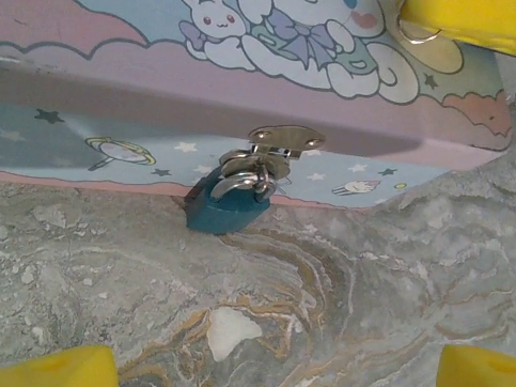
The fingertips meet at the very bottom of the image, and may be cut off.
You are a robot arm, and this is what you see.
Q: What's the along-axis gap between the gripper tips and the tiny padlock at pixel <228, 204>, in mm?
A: 63 mm or so.
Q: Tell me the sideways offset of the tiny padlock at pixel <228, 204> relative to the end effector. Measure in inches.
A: 0.7 in left.
